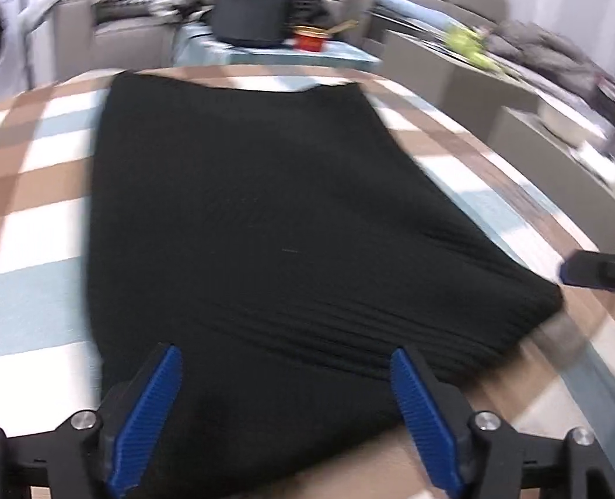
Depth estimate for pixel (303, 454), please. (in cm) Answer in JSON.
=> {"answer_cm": 12.8}
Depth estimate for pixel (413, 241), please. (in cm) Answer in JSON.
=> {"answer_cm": 22.9}
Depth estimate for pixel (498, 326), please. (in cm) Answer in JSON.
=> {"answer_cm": 18.5}
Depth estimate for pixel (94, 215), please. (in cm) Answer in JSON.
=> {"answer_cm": 18.4}
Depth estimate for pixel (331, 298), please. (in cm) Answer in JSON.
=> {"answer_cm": 18.0}
